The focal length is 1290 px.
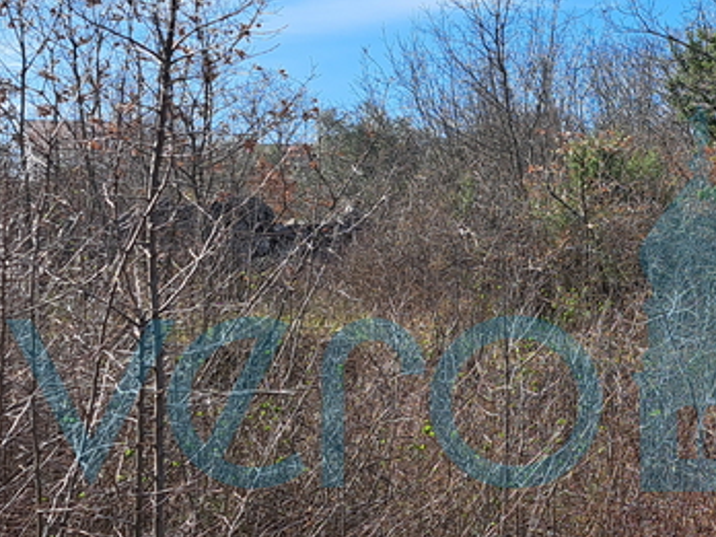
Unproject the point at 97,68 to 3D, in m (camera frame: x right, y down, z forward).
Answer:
(-0.95, -0.74, 5.09)

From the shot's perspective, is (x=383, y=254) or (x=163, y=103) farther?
(x=383, y=254)

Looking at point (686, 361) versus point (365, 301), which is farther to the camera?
point (365, 301)

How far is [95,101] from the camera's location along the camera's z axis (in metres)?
4.39

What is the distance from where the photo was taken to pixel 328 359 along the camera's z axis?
6608 millimetres

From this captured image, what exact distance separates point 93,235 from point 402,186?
1086 cm

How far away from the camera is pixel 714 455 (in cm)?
666

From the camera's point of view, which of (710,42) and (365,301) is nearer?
(365,301)

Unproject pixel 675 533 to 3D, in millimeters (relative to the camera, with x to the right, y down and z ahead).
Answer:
(1518, 1281, 6025)

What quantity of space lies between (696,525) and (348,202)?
99.7 inches

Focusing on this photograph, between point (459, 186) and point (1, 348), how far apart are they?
48.0 ft

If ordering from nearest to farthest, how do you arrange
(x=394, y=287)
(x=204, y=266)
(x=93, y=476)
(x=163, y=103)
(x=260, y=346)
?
(x=163, y=103), (x=93, y=476), (x=204, y=266), (x=260, y=346), (x=394, y=287)

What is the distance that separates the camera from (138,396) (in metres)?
3.17

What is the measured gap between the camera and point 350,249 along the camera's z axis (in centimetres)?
1107

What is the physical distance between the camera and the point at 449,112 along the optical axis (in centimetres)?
2159

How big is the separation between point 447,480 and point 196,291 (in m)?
1.81

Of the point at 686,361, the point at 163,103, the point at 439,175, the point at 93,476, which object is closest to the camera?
the point at 163,103

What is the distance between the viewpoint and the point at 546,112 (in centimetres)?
2041

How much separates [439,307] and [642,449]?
2.13 m

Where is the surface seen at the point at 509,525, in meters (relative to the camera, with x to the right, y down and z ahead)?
(0.70, 1.20, 5.97)

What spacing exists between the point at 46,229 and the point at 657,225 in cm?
914

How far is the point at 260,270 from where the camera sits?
24.7 ft

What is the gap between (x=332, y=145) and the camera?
18.0 metres
